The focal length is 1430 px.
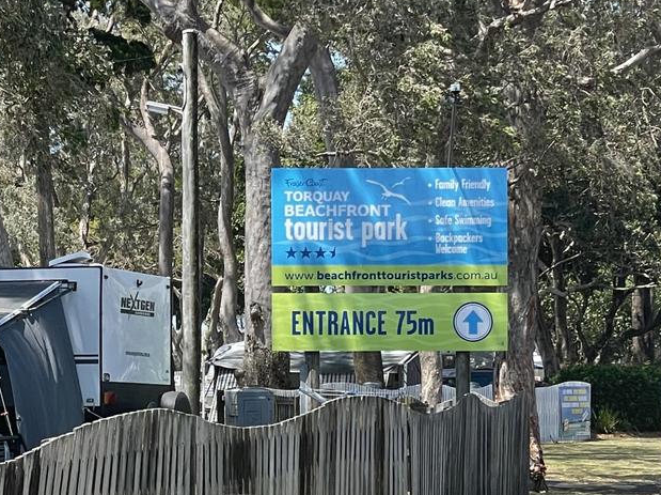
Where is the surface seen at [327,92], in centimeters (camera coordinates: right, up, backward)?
(-7, 341, -3153)

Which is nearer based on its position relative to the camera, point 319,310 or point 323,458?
point 323,458

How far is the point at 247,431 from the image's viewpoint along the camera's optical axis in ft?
28.9

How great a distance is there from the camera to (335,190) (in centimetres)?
1750

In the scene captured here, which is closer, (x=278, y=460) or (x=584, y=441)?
(x=278, y=460)

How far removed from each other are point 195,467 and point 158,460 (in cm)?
48

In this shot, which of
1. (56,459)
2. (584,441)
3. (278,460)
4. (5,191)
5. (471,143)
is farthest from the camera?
(5,191)

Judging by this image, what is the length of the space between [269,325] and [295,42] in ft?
17.8

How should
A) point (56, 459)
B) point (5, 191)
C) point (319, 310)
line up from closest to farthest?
point (56, 459)
point (319, 310)
point (5, 191)

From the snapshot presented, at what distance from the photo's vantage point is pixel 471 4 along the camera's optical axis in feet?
75.2

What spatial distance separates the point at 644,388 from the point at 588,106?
20402mm

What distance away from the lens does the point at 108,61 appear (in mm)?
27451

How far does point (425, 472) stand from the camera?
12176 millimetres

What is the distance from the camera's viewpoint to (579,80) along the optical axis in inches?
954

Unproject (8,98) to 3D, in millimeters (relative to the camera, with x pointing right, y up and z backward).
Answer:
(-5320, 2449, -23610)

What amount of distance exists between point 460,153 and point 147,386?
8.78 metres

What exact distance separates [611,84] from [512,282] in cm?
379

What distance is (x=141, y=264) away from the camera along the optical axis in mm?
54894

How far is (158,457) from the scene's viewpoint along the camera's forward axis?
7693 mm

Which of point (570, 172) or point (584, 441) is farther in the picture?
point (584, 441)

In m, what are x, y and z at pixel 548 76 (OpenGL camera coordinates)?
(3.56, 2.79, -23.34)

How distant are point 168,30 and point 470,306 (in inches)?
492

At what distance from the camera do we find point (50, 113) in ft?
76.7
